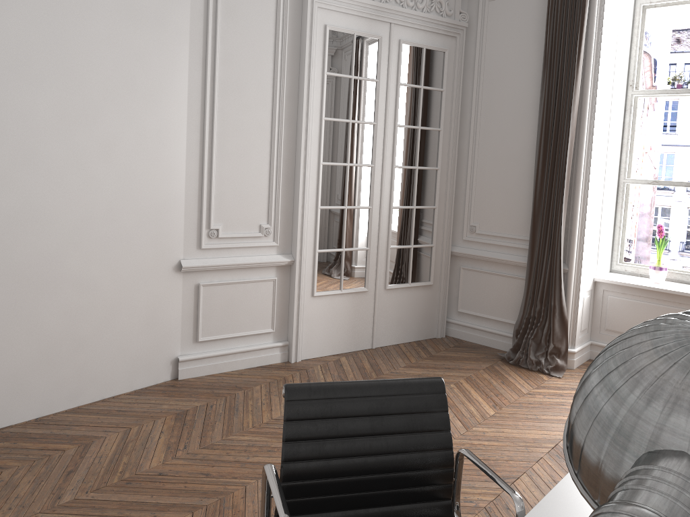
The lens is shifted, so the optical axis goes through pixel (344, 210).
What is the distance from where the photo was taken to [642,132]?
7.44 m

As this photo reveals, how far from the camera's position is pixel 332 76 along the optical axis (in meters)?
4.45

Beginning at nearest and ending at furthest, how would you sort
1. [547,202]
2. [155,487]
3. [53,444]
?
[155,487] < [53,444] < [547,202]

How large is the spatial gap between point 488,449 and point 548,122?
102 inches

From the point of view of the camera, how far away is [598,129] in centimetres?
461

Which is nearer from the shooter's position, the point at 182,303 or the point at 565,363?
the point at 182,303

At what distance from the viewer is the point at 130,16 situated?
3.55 meters

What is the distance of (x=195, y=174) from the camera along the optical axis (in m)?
3.99

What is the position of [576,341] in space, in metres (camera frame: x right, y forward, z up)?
(1.82, 4.69, -1.04)

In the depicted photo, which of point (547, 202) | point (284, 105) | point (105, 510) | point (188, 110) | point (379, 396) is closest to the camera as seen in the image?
point (379, 396)

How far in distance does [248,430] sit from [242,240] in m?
1.36

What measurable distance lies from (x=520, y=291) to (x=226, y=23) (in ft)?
10.2

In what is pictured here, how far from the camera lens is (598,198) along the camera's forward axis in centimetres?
474

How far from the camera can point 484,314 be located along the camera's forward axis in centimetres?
518

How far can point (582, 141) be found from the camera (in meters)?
4.54

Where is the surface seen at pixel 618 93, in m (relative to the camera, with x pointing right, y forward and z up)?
(2.23, 4.86, 0.95)

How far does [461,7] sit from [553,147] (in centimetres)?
149

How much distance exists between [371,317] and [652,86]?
4.99 m

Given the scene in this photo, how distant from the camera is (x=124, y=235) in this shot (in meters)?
3.66

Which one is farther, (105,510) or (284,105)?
(284,105)

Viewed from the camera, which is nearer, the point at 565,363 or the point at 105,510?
the point at 105,510

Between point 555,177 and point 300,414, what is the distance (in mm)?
3594

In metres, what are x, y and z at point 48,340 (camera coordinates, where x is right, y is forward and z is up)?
(-1.68, 3.37, -0.74)
